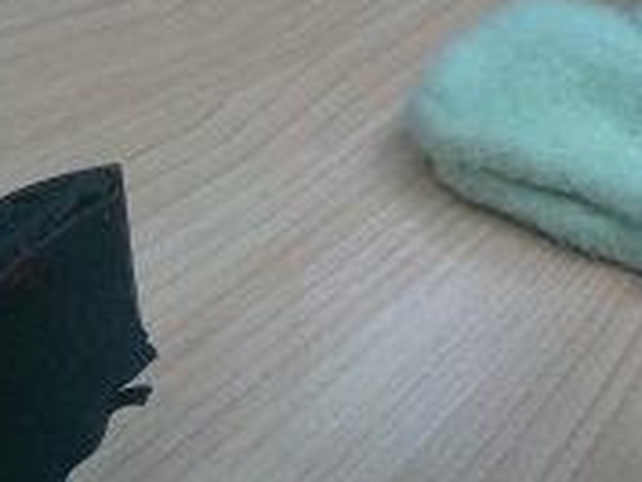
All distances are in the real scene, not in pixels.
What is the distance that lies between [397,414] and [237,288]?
0.043 meters

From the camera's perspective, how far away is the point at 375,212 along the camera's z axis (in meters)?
0.176

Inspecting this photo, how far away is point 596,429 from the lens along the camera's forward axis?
13.6 centimetres

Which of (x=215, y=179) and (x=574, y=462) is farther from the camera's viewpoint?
(x=215, y=179)

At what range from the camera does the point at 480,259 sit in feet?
0.541

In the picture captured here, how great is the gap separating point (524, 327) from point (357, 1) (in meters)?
0.130

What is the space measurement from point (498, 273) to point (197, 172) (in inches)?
2.92

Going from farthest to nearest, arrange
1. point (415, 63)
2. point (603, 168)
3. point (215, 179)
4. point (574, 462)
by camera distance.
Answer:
point (415, 63), point (215, 179), point (603, 168), point (574, 462)

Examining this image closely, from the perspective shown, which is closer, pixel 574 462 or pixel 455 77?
pixel 574 462

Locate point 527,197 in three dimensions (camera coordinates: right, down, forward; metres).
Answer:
(0.044, -0.009, 0.164)

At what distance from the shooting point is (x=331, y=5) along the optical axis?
23.9cm

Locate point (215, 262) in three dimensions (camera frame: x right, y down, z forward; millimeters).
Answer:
(-21, 4, 169)

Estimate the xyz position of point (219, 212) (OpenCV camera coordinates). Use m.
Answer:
(-0.022, -0.007, 0.179)

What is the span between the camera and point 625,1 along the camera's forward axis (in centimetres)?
23.5

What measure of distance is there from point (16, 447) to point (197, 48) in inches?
6.57

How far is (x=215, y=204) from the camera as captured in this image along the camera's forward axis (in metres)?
0.181

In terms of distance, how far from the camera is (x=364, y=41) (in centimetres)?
22.5

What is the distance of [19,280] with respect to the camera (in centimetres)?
7.3

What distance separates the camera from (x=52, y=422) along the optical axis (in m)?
0.078

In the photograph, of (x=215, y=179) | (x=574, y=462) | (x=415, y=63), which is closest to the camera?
(x=574, y=462)

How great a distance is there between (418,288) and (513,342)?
0.073ft

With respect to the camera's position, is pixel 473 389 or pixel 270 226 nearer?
pixel 473 389

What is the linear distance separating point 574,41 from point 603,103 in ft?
0.062
